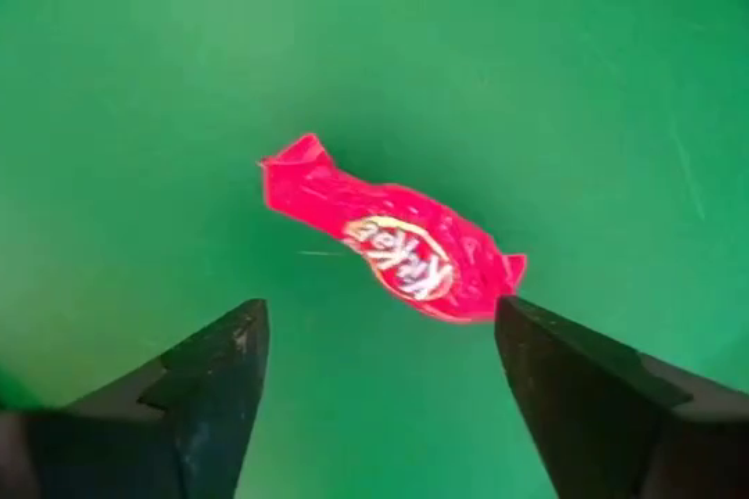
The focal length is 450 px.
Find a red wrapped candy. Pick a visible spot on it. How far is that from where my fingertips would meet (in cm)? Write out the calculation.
Where the fingertips would meet: at (381, 323), depth ≈ 10.9 cm
Red wrapped candy: at (387, 250), depth ≈ 12.9 cm
Forward = object depth − fingertip depth = 12.9 − 10.9 = 2.0 cm
Right of the fingertips ≈ 0.4 cm
Down from the fingertips ≈ -1.8 cm
Distance = √(forward² + right² + down²) = √(2.0² + 0.4² + (-1.8)²) = 2.7 cm
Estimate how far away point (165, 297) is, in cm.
15.7
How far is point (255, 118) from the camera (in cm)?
14.3
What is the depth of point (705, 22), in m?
0.13
